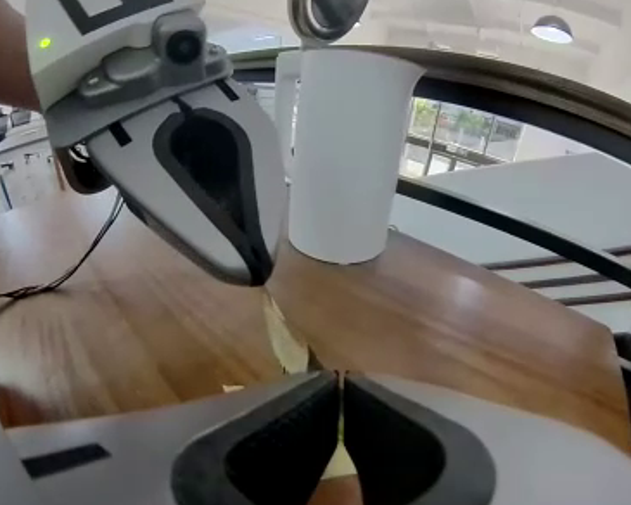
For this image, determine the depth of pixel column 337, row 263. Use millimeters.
327 millimeters
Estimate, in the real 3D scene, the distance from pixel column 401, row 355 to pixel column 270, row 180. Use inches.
7.2 inches
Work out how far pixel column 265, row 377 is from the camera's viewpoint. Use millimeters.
194 millimeters
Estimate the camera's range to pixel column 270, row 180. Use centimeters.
13.1 centimeters
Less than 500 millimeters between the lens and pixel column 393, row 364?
Yes
